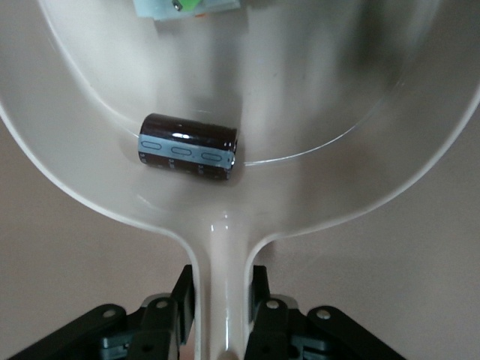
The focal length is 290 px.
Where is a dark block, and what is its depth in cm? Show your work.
Position in the image: (188, 146)
Edge pixels: (138, 136), (235, 155)
Span in the image = √((235 − 138)² + (155 − 136)²) = 99 px
Actual span ≈ 5.3 cm
Distance = focal length × actual span / span in the image = 290 × 5.3 / 99 = 15.5 cm
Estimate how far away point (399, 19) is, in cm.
14.2
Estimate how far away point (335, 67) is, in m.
0.156
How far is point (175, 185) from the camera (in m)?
0.164
